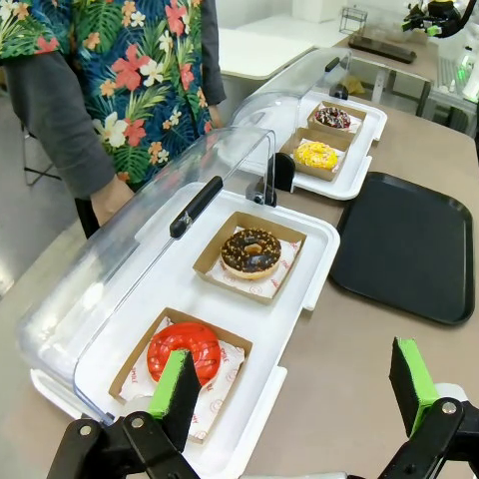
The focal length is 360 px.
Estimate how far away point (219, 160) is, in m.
0.461
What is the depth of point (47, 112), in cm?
44.8
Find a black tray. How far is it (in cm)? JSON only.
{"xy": [405, 253], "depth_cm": 61.9}
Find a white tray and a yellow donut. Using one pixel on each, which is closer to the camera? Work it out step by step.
White tray: at (172, 284), depth ≈ 53.0 cm
Yellow donut: at (311, 154), depth ≈ 74.3 cm
Comparison: 53.0 < 74.3
Closer to the camera: white tray
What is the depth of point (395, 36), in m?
1.755
